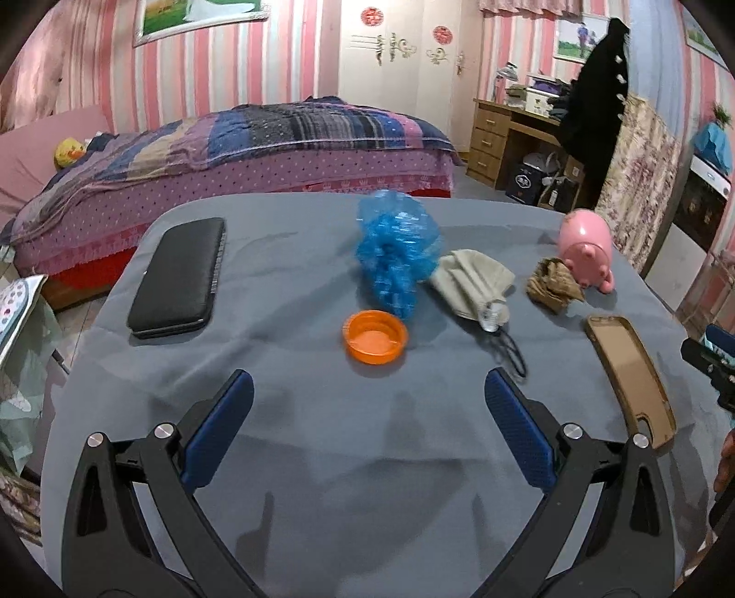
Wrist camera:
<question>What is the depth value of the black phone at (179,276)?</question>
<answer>20.9 cm.</answer>
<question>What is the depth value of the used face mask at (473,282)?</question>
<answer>21.2 cm.</answer>
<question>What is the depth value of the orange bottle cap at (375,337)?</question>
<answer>19.6 cm.</answer>
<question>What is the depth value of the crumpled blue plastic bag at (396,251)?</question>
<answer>20.8 cm.</answer>
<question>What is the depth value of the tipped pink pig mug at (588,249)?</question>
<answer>23.2 cm.</answer>
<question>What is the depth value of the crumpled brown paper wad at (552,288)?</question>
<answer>21.8 cm.</answer>
